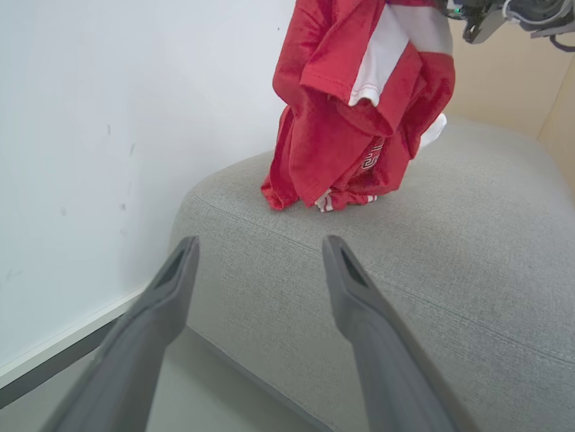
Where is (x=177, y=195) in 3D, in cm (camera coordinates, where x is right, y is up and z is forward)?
(-21.9, 4.1, 61.4)

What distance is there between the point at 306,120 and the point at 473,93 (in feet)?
3.684

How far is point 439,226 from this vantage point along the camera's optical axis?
0.384m

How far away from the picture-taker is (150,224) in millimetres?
580

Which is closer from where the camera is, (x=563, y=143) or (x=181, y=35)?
(x=181, y=35)

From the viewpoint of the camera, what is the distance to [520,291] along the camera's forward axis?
1.021 feet

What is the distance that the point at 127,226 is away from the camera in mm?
534

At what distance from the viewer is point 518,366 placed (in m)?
0.277

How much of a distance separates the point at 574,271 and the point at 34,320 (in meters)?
0.707

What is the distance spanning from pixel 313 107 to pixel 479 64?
1154 millimetres

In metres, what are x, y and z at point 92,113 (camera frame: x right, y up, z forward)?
(-0.274, 0.145, 0.423)

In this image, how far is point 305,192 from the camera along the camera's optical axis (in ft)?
1.171

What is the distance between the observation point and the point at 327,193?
0.375 metres

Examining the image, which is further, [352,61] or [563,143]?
[563,143]

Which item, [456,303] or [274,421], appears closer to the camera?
[456,303]

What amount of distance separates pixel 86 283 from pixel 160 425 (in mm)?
261

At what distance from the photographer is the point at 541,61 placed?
108.2 centimetres

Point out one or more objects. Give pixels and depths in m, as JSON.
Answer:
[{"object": "clothing", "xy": [341, 132], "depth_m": 0.351}, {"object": "sofa", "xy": [457, 266], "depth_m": 0.332}, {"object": "white wall", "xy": [9, 151], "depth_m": 0.348}]
